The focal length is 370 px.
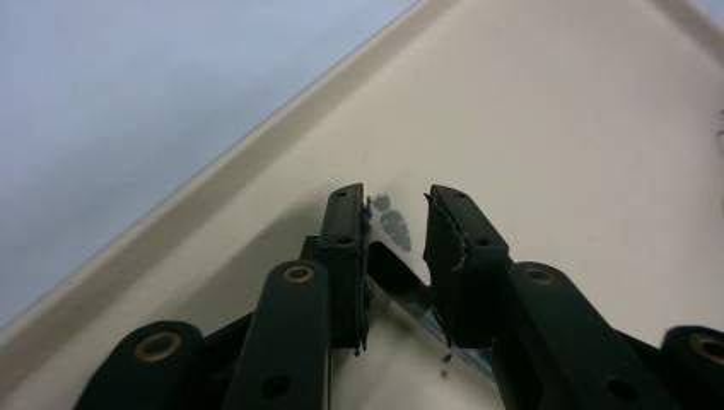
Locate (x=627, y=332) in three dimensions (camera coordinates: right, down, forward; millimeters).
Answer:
(98, 47, 136)

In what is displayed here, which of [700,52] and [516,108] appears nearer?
[516,108]

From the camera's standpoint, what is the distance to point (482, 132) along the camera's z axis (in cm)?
14.8

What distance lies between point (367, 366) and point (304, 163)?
6.3cm

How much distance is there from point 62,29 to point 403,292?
0.13m

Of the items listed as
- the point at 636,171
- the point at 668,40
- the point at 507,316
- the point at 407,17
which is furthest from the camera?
the point at 668,40

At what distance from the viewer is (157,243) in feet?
0.30

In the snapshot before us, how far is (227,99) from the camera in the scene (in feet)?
0.40

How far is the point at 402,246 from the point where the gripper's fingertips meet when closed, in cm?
0.8

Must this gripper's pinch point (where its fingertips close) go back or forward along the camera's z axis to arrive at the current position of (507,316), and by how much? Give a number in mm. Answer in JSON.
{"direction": "back", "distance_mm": 44}

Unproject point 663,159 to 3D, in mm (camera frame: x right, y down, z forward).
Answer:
(149, -23, 182)

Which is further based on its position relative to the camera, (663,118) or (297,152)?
(663,118)

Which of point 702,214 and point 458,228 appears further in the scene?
point 702,214

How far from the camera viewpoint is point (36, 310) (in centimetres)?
7.4

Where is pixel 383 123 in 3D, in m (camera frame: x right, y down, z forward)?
(0.008, -0.029, 0.133)

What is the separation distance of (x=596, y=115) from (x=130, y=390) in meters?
0.20

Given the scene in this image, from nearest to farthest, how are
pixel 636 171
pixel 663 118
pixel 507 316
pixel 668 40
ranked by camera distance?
1. pixel 507 316
2. pixel 636 171
3. pixel 663 118
4. pixel 668 40

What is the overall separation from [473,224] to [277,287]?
43 mm

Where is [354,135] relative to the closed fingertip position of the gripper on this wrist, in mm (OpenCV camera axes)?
(-12, -31, 14)

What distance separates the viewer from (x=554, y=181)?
0.15m

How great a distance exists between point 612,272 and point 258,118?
0.14m

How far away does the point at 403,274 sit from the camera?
97mm

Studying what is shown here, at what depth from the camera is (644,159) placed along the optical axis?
17.8 cm

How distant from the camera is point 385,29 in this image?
13.8 cm

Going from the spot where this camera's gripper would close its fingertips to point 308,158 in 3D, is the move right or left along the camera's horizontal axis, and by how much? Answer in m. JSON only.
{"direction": "left", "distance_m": 0.027}

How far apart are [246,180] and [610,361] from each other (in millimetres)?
92

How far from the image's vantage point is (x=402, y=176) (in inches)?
5.02
